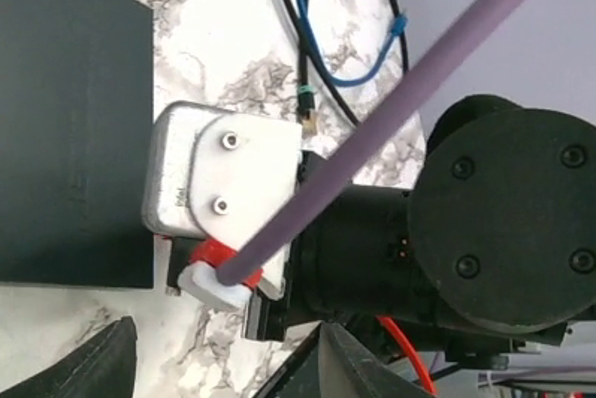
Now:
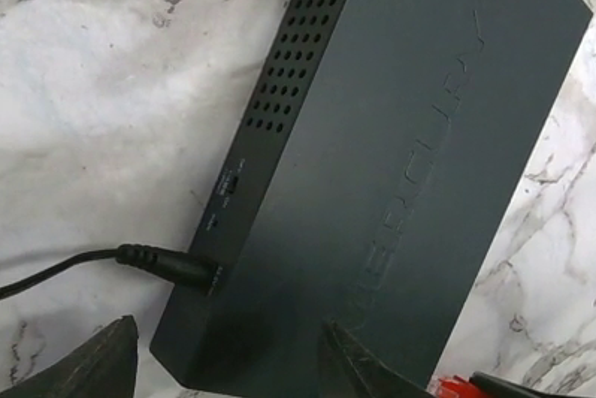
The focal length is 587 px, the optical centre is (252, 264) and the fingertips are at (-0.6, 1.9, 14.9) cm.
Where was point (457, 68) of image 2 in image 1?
[78, 54]
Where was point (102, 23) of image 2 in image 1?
out of view
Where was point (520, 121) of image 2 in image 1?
[136, 81]
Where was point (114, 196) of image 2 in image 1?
out of view
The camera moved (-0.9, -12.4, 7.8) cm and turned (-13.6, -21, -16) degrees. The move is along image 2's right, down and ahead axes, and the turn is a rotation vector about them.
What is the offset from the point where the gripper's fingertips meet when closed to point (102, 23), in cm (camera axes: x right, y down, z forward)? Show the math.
Match in image 1: out of view, so can't triangulate
Estimated depth ≈ 14.2 cm
Right of the camera = (x - centre x) × depth / focal length = (102 - 252) × 14.2 / 587 = -3.6 cm
Down from the camera = (y - centre y) × depth / focal length = (23 - 264) × 14.2 / 587 = -5.8 cm
Offset = (right, down, depth) - fingertips = (-3.6, -5.8, 14.2) - (-0.6, 1.9, 14.9) = (-3.0, -7.7, -0.7) cm
Between the fingers? no
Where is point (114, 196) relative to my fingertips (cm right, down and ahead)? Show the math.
Match in image 1: out of view, so can't triangulate
Estimated depth ≈ 15.6 cm
Right of the camera = (x - centre x) × depth / focal length = (114 - 252) × 15.6 / 587 = -3.7 cm
Down from the camera = (y - centre y) × depth / focal length = (196 - 264) × 15.6 / 587 = -1.8 cm
Offset = (right, down, depth) - fingertips = (-3.7, -1.8, 15.6) - (-0.6, 1.9, 14.9) = (-3.1, -3.7, 0.7) cm
Between the fingers? no
